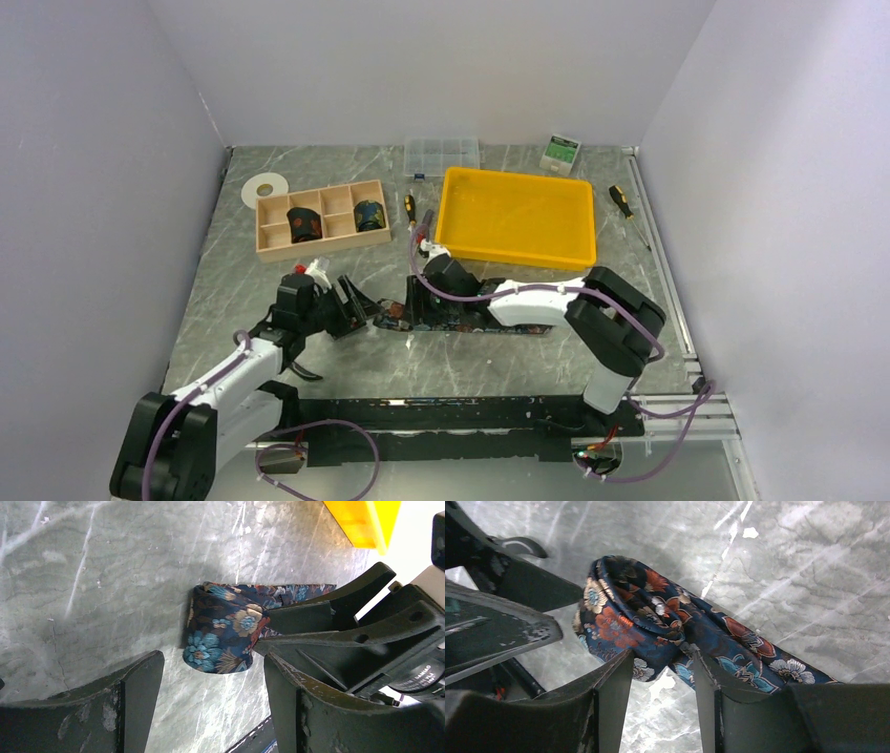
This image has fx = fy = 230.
The off-center distance of the small coil at [222, 635] from the gripper centerline is 7 mm right.
The axial distance from the jaws to the small coil at [222, 635] is 14 mm.
